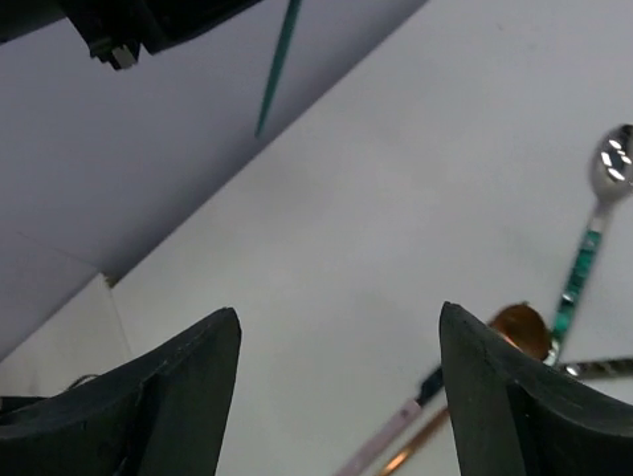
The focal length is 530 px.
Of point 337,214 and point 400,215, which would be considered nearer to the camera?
point 400,215

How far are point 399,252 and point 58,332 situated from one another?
0.477 meters

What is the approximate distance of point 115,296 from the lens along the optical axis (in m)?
0.686

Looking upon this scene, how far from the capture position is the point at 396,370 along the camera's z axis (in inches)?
17.02

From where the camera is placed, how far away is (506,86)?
52.5 cm

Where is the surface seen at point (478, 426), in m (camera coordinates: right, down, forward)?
(0.033, 0.038, 0.102)

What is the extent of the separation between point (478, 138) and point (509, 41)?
0.132 m

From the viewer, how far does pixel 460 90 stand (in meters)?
0.556

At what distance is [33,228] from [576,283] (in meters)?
0.575

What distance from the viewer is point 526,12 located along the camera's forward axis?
56.5cm

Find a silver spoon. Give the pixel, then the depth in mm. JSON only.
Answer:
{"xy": [617, 157], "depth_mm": 400}

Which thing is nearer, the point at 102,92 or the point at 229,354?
the point at 229,354

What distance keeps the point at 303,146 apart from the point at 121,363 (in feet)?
1.086

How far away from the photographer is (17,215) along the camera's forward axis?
23.84 inches

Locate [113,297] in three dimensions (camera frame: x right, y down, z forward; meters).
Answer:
(-0.258, 0.076, 0.687)

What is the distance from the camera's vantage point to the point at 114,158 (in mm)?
619

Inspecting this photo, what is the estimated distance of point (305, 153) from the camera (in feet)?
2.089

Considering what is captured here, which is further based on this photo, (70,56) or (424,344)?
(70,56)
